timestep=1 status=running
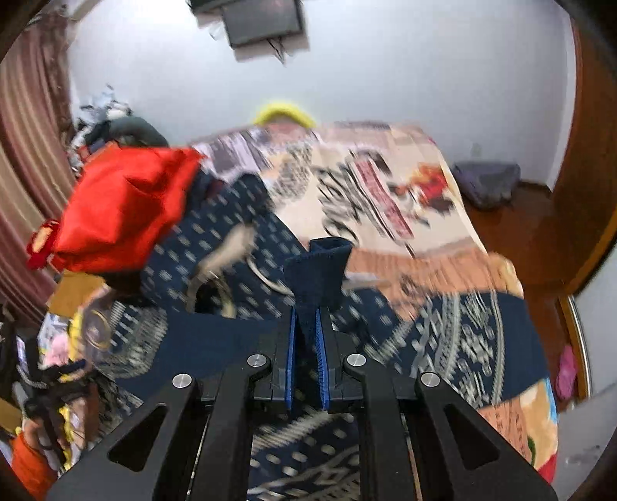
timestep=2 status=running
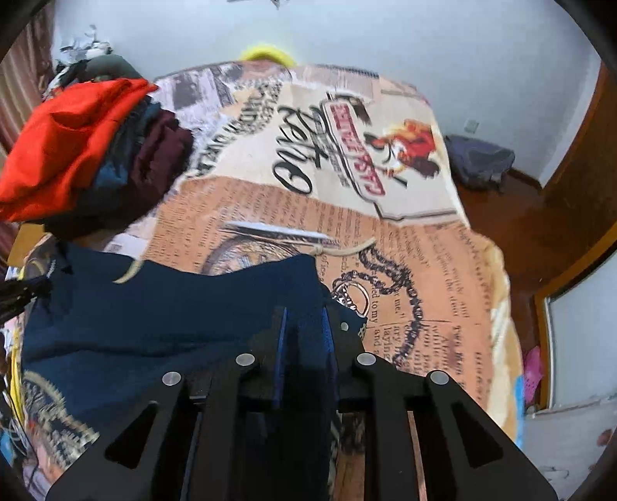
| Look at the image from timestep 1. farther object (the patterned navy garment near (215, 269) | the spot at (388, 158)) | The spot at (388, 158). |
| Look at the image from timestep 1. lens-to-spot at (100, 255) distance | 9.3 in. |
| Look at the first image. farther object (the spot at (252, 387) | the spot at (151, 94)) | The spot at (151, 94). |
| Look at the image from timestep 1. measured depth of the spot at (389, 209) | 17.2 in. |
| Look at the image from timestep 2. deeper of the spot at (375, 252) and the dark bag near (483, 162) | The dark bag near (483, 162). |
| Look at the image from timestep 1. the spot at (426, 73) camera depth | 34.7 in. |
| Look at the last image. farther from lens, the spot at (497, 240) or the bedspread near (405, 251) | The spot at (497, 240). |
